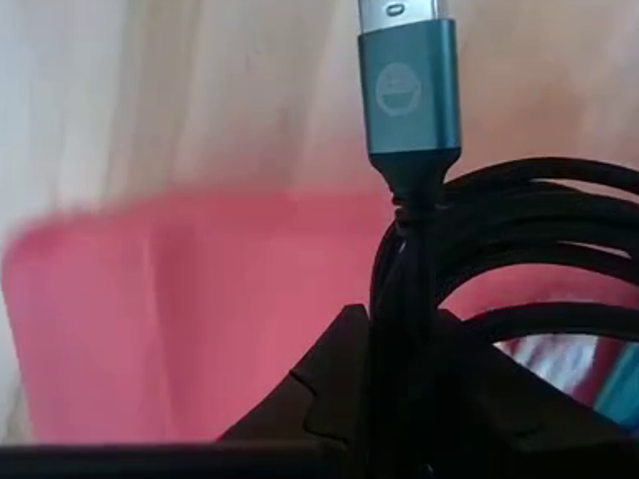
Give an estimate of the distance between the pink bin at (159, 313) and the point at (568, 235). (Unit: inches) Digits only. 6.7
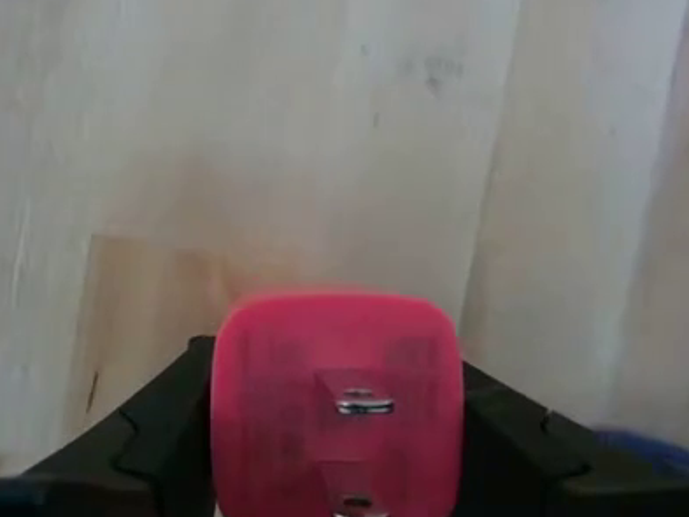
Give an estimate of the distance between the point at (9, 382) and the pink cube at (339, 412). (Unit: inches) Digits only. 2.9
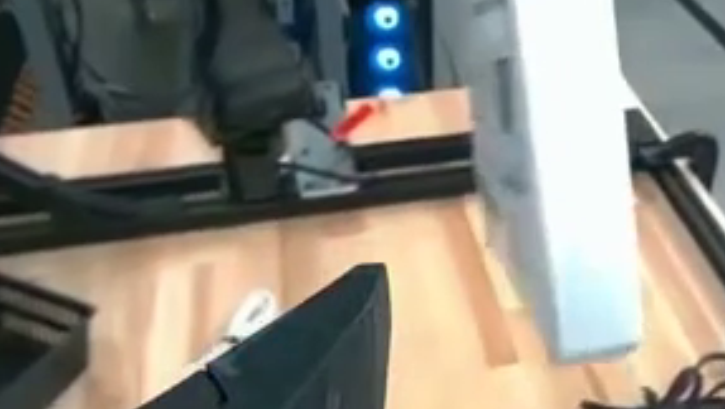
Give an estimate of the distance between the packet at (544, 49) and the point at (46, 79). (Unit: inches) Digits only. 73.3
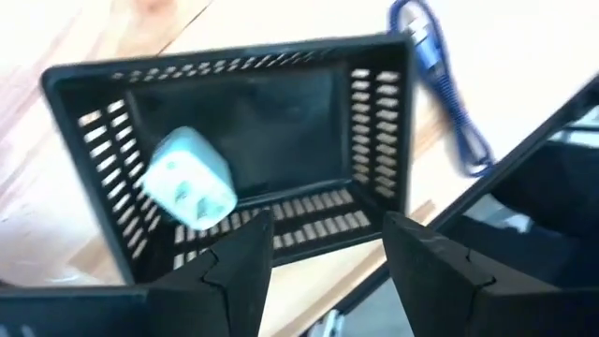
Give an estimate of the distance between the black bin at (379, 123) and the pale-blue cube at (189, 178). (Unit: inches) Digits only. 4.1
